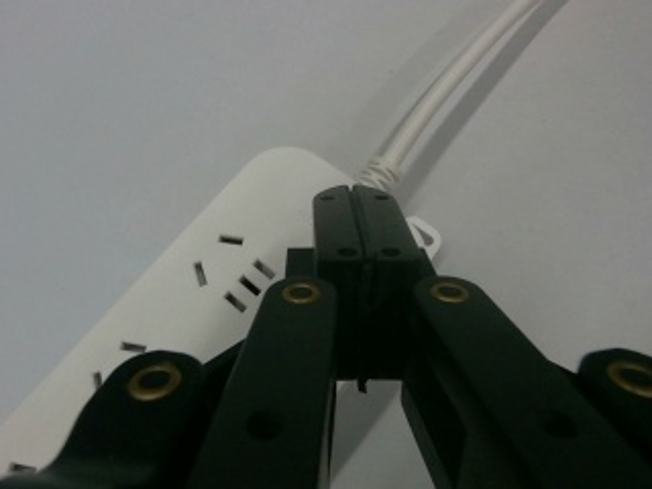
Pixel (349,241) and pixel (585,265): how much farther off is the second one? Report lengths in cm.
It's 7.0 centimeters deeper.
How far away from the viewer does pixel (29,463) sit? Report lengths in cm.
Roughly 11.7 centimeters.
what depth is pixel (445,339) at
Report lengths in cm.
Looks like 6.5 centimeters.
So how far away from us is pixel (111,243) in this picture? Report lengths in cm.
Pixel (111,243) sits about 17.0 centimeters away.
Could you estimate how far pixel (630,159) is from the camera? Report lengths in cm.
Pixel (630,159) sits about 17.1 centimeters away.
